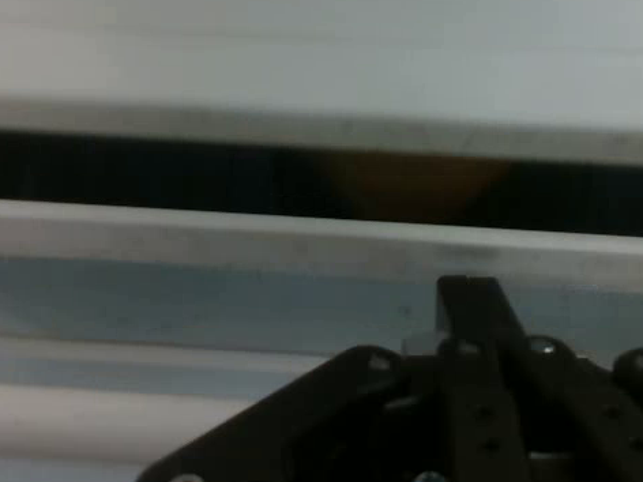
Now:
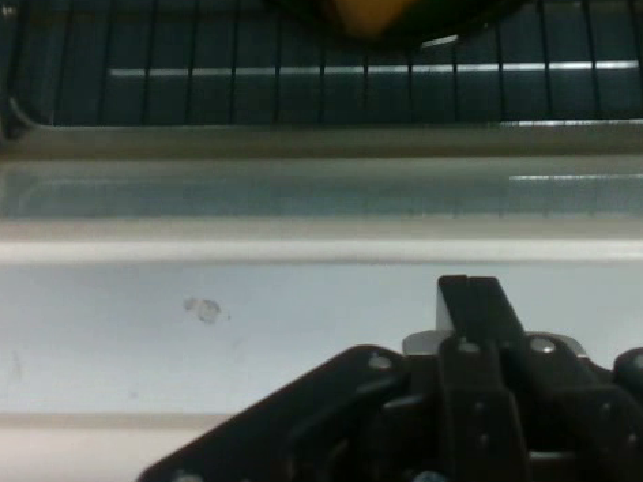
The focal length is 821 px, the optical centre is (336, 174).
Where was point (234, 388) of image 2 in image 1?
out of view
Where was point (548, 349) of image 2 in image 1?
on the gripper
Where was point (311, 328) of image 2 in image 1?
out of view
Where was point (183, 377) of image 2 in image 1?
out of view
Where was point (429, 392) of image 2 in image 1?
on the gripper
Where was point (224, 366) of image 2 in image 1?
out of view
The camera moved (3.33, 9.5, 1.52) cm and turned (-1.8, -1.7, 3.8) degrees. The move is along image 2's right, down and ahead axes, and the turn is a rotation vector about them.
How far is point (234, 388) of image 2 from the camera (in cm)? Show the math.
Same point in image 1: out of view, so can't triangulate
Depth by eye ≈ 41.9 cm
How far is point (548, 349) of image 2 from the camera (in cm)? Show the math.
Same point in image 1: it moves with the camera, so can't triangulate
Depth by eye ≈ 13.7 cm
